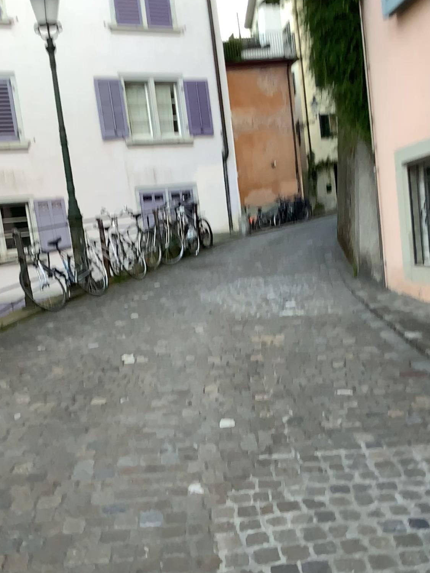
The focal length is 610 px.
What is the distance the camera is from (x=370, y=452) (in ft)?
9.25

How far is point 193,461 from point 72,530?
0.71 meters

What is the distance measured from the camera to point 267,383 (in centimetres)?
390

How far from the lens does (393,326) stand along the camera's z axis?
4.89 metres

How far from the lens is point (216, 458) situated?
289 centimetres

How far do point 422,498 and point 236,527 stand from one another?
0.74 m

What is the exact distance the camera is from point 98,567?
2.11 meters

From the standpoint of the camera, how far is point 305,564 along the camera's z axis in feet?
6.73

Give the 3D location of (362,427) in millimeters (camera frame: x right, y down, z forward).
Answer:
(748, 716, 3110)

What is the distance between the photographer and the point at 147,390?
396cm

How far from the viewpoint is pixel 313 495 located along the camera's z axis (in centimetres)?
248

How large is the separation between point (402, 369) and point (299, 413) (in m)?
0.93

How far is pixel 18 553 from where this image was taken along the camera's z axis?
7.25 ft

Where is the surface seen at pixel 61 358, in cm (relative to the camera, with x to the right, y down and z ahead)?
(-123, 58, 484)

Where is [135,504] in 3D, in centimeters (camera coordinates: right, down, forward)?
(-33, 90, 250)
